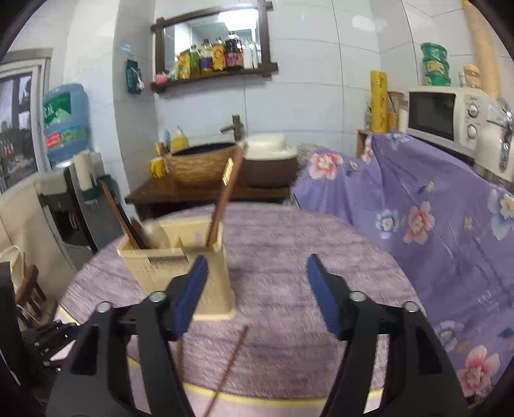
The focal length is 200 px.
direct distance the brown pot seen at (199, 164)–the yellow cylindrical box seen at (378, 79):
101.3cm
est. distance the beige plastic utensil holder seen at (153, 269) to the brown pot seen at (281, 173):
60.2cm
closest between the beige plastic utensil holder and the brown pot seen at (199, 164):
the beige plastic utensil holder
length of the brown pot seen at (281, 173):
21.4cm
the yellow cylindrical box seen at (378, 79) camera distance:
73.0cm
